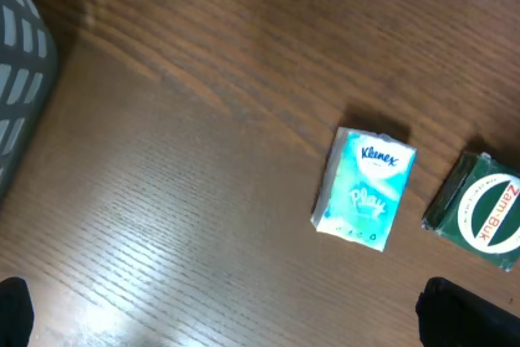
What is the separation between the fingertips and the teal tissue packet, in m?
0.208 m
